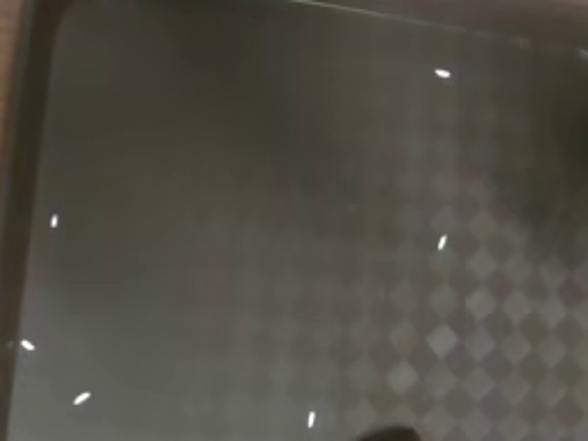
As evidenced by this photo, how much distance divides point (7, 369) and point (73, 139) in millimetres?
99

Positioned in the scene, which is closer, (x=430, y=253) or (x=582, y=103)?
(x=430, y=253)

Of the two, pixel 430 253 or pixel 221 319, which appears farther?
pixel 430 253

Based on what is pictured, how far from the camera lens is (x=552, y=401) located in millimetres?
341

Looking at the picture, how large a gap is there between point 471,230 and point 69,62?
192mm

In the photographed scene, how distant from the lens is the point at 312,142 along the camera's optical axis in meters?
0.335

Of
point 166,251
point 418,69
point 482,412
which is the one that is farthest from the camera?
point 418,69

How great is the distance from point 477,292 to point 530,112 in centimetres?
9.1

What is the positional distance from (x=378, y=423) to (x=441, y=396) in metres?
0.032

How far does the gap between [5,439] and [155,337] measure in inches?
2.82

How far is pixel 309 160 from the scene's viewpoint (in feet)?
1.090

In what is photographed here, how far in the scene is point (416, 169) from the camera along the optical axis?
1.136 ft

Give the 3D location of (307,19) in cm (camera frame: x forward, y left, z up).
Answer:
(34.7, -0.5, 9.0)

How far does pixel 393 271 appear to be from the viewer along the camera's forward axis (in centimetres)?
33.2

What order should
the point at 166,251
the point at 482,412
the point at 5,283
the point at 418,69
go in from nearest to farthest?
the point at 5,283 < the point at 166,251 < the point at 482,412 < the point at 418,69

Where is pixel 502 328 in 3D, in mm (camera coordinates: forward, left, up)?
(342, -91, -49)

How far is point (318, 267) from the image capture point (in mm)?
323

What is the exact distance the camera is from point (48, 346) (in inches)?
11.09

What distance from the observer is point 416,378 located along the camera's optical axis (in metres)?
0.325

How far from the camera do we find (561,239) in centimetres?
36.0

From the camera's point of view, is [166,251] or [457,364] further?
[457,364]

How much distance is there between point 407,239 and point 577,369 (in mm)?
97

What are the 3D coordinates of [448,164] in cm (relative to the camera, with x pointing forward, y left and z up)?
(35.2, -6.8, 2.4)
